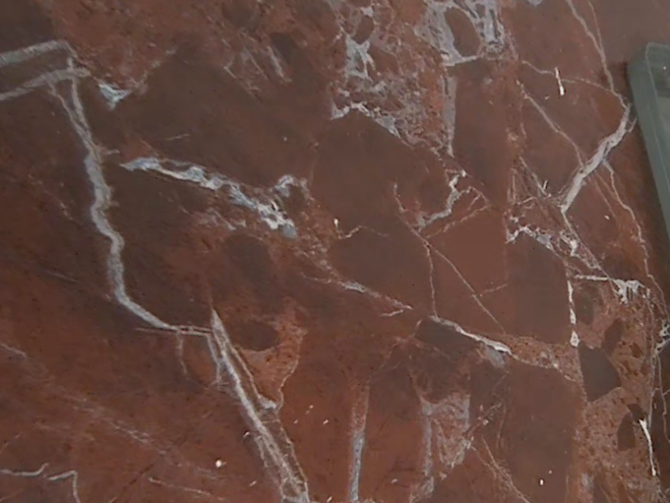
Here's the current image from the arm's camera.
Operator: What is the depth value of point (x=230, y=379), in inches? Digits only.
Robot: 8.2
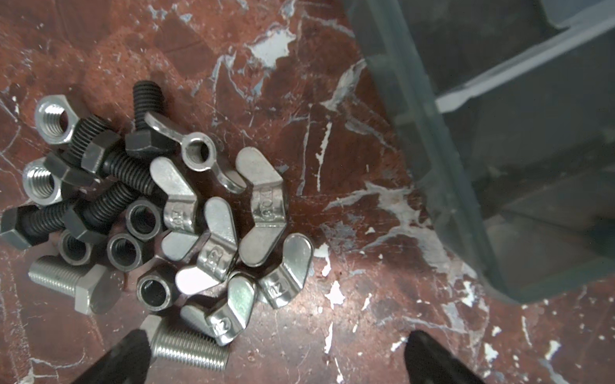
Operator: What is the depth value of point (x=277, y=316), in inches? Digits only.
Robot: 5.9
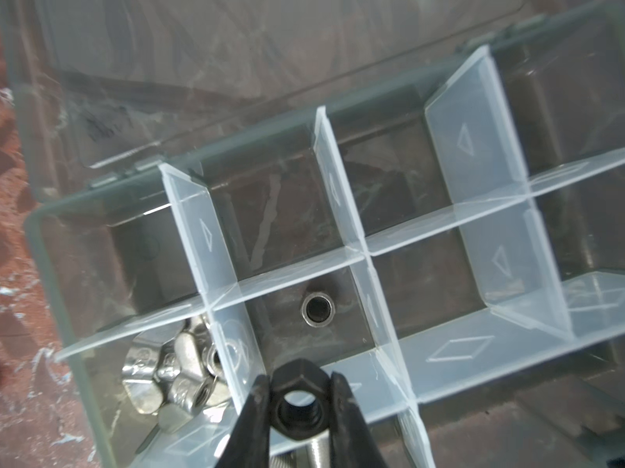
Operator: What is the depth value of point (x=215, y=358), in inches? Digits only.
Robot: 5.6
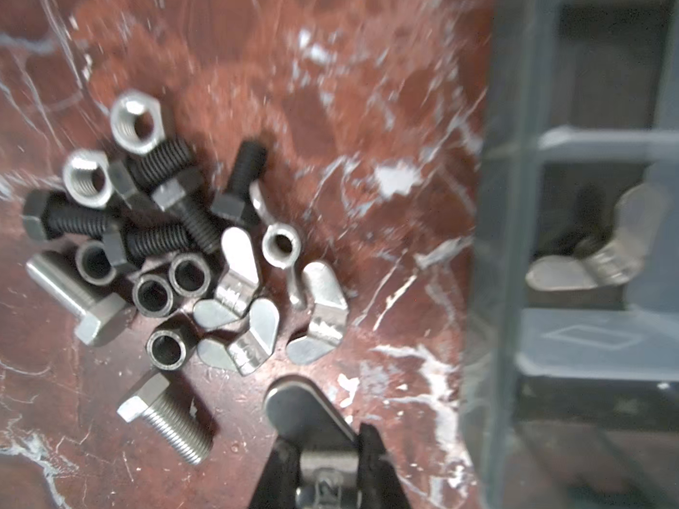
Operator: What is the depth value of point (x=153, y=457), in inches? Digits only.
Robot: 7.2
